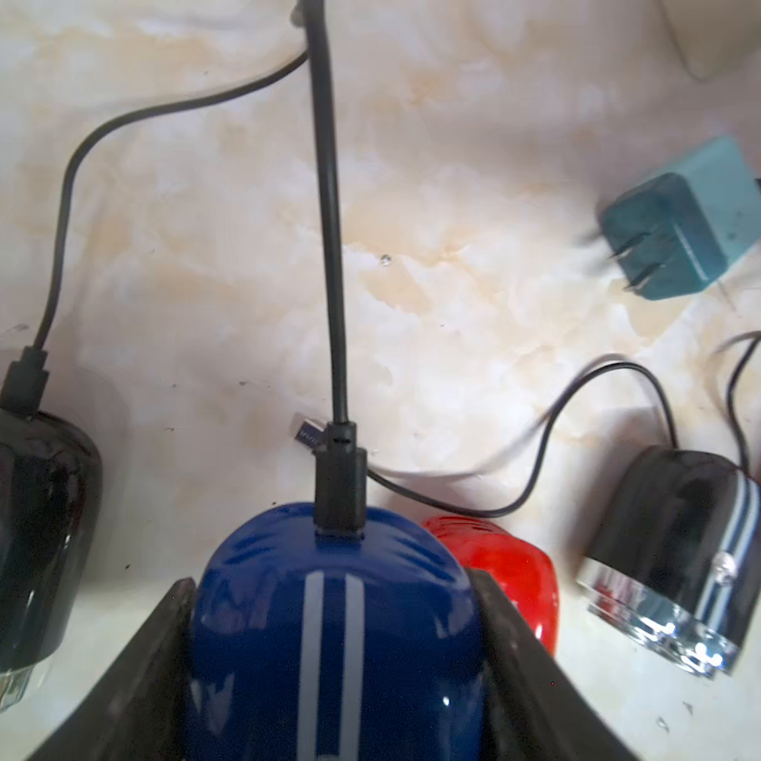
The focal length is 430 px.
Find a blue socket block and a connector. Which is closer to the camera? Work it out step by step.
Blue socket block: at (687, 223), depth ≈ 15.3 cm
Connector: at (23, 387), depth ≈ 11.5 cm
Comparison: 11.5 < 15.3
Closer to the camera: connector
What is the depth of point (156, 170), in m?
0.141
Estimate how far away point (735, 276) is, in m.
0.190
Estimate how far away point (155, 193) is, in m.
0.141
